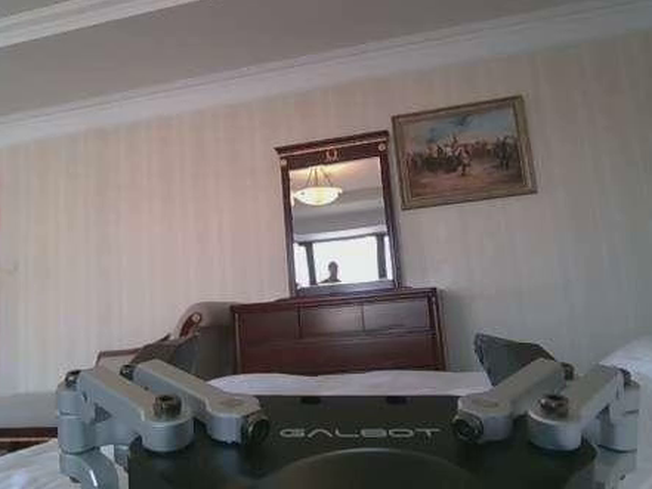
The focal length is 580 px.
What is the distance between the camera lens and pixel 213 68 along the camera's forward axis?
12.228 ft

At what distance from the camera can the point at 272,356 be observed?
10.273 ft

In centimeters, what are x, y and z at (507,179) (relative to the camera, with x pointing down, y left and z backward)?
(-38.0, -105.2, -336.0)

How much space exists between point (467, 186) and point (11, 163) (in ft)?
10.787

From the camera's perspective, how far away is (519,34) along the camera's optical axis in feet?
11.227

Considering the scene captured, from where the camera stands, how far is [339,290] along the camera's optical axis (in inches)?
138.58

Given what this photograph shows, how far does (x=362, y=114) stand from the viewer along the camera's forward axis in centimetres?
361.1

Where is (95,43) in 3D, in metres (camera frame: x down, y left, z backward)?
(-1.162, 1.331, -3.237)

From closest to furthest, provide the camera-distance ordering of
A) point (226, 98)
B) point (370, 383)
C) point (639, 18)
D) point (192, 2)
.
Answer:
point (370, 383) → point (192, 2) → point (639, 18) → point (226, 98)

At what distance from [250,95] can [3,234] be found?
210.1cm

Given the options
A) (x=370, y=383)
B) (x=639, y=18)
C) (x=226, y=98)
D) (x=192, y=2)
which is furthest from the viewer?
(x=226, y=98)

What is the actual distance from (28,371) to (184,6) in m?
2.711

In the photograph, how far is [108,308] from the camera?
389.5cm

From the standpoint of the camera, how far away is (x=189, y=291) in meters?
3.767

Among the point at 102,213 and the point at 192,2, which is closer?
the point at 192,2

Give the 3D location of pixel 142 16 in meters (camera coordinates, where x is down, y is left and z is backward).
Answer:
(-1.218, 0.979, -2.998)

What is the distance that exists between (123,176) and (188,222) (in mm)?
614

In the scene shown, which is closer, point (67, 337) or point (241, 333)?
point (241, 333)

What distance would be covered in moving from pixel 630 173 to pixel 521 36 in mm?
1021

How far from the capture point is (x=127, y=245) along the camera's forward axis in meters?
3.909

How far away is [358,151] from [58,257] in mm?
2238

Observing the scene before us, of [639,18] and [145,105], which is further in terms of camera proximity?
[145,105]

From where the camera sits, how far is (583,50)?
332.9 centimetres
